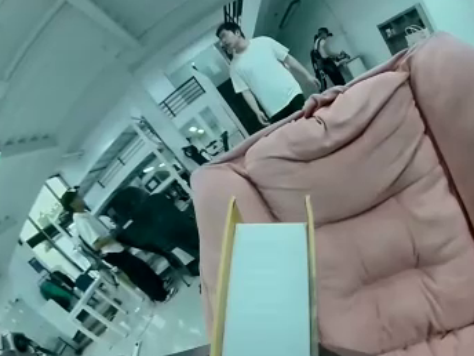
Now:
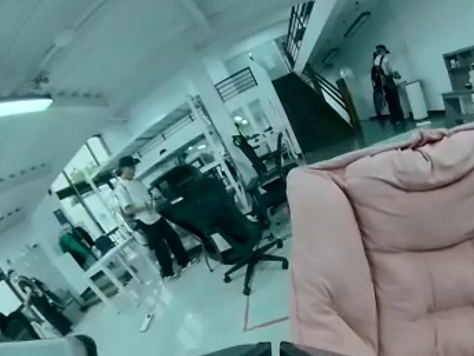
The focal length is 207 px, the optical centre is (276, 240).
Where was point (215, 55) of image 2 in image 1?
[157, 72]
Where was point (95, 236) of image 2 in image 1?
[74, 277]
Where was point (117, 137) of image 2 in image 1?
[76, 172]
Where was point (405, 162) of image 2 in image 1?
[297, 131]
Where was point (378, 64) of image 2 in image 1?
[316, 48]
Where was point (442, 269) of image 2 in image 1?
[368, 235]
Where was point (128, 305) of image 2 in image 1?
[118, 338]
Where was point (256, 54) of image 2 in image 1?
[199, 62]
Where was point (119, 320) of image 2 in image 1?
[111, 354]
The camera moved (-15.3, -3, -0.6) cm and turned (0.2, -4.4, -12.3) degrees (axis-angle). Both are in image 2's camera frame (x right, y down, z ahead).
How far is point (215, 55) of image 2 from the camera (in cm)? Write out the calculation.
Same point in image 1: (157, 72)
Lens distortion: too large to triangulate
Estimated depth ~ 337.0 cm
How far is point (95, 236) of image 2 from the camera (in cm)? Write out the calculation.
Same point in image 1: (74, 277)
Lens distortion: too large to triangulate
Estimated depth ~ 442.3 cm
